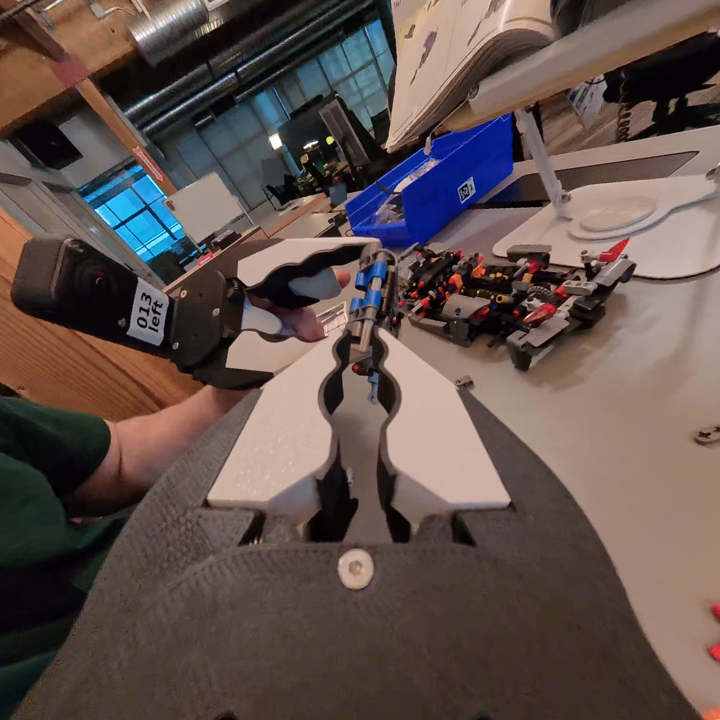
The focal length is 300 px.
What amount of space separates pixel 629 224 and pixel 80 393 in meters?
0.894

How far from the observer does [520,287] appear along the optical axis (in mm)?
288

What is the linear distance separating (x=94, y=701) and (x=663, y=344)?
307 mm

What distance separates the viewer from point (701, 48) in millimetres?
1358

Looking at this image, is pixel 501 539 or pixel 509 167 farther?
pixel 509 167

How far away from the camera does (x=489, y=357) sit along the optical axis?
0.282 meters

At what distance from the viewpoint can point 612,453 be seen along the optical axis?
18.0cm

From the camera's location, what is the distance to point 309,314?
26.1cm

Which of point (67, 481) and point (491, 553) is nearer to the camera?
point (491, 553)

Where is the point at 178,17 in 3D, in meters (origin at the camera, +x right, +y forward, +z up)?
(-1.943, 3.230, 3.663)

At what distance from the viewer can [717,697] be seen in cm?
11.0

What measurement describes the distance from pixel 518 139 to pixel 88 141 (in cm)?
622.7

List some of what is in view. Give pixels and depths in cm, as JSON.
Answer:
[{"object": "larger lego car chassis", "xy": [506, 303], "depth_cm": 28.5}, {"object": "sub-assembly", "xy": [370, 288], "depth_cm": 16.0}]

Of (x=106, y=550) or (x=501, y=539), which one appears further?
(x=106, y=550)

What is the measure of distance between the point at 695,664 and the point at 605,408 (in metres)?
0.124

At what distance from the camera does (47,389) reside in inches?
22.52

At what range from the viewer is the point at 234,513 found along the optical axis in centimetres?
6.1

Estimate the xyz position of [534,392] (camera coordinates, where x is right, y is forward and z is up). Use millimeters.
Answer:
(135, 234, -25)
